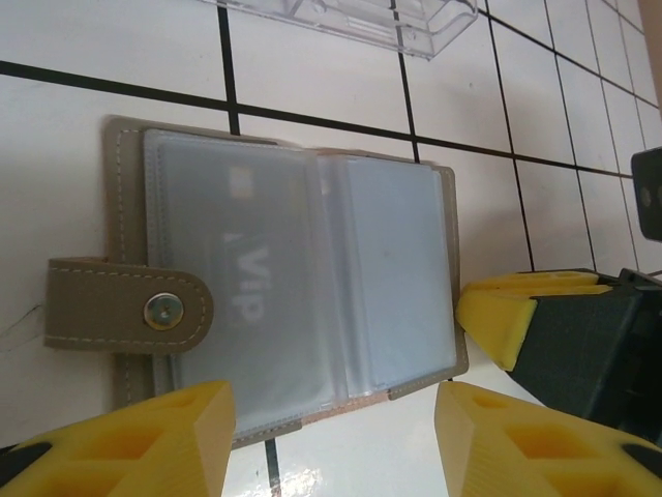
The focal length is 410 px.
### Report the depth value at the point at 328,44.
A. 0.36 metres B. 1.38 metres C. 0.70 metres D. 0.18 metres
D

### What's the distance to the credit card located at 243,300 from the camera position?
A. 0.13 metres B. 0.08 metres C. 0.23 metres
A

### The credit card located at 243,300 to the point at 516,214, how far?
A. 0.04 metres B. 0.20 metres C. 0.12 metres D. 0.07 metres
B

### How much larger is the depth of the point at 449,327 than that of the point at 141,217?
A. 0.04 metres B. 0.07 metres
B

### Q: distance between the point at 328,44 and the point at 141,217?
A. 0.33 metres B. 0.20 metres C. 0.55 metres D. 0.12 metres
D

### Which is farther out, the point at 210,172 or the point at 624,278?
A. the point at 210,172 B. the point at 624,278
B

